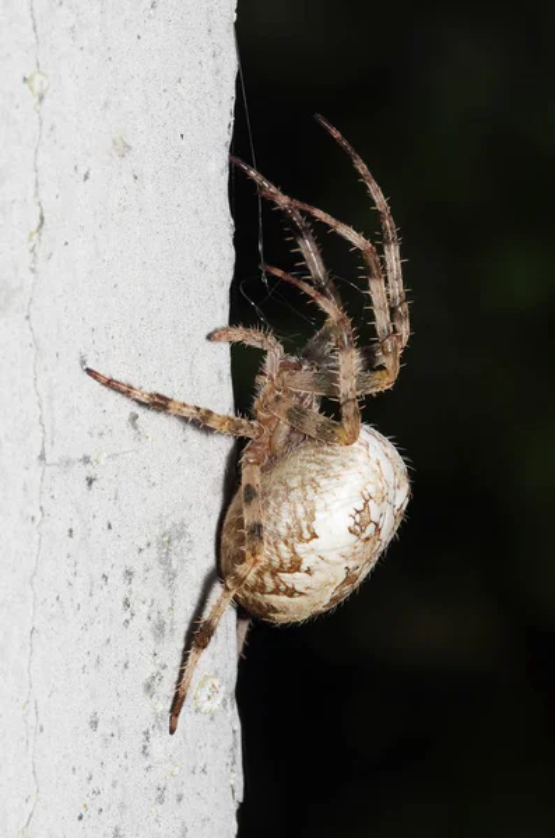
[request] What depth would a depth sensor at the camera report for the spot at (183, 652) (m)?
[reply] 0.086
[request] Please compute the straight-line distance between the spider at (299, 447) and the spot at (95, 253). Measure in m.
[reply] 0.024
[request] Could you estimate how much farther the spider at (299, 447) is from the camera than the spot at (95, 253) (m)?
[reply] 0.021
